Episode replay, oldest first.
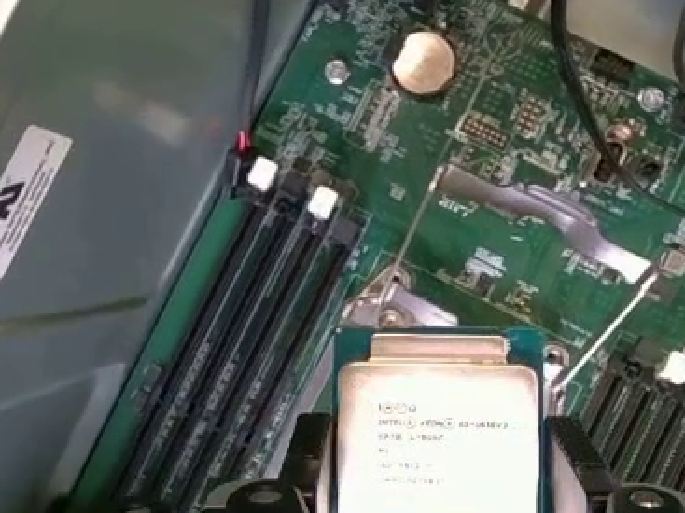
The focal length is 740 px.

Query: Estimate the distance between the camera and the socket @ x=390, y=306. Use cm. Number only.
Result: 23
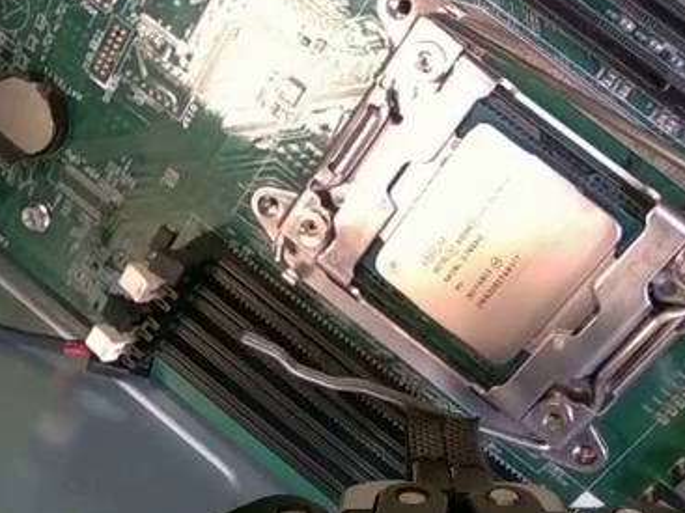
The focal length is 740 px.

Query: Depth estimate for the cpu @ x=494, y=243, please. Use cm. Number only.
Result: 15
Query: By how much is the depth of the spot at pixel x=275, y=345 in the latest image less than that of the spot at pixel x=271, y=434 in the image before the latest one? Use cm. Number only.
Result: 6
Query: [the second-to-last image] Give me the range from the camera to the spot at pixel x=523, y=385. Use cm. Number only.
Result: 14
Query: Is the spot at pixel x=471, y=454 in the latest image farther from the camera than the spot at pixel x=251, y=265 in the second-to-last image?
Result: nope
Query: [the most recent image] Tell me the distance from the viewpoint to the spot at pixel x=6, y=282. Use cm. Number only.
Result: 20
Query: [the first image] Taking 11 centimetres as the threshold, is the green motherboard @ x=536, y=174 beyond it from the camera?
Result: yep
